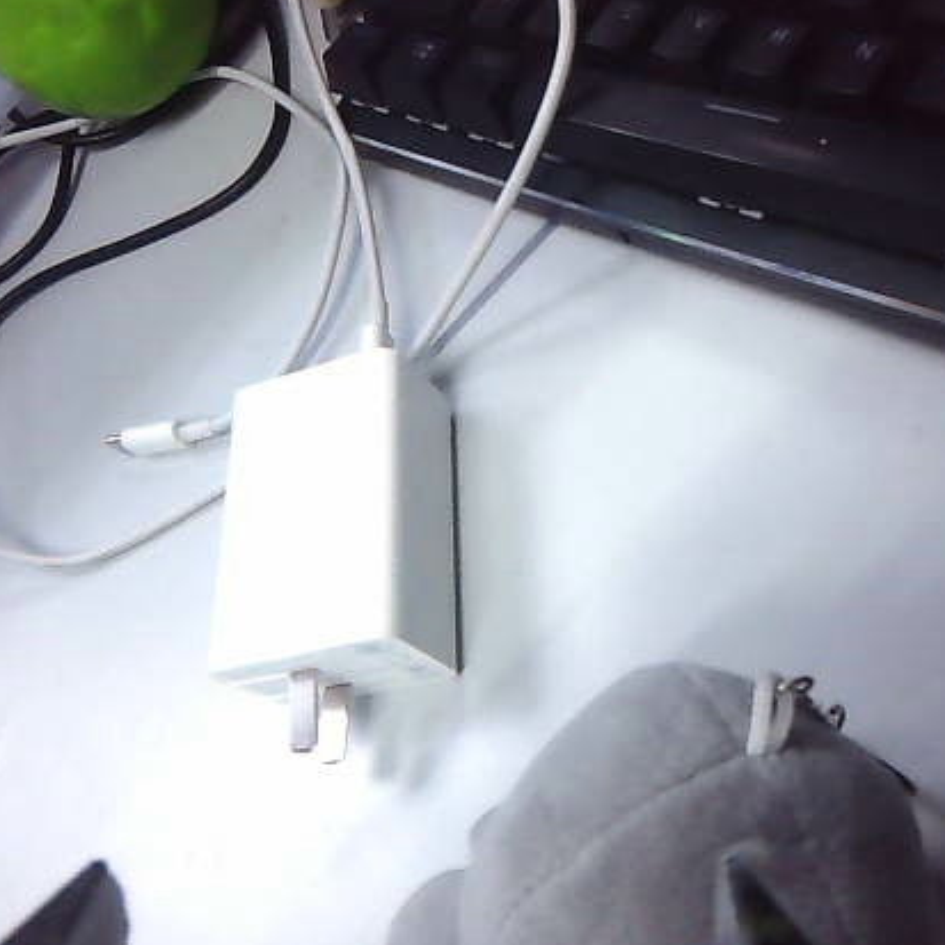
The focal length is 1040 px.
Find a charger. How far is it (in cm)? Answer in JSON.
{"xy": [335, 568], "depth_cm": 20.6}
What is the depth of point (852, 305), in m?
0.206
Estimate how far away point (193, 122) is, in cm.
34.9
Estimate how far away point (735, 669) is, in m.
0.198
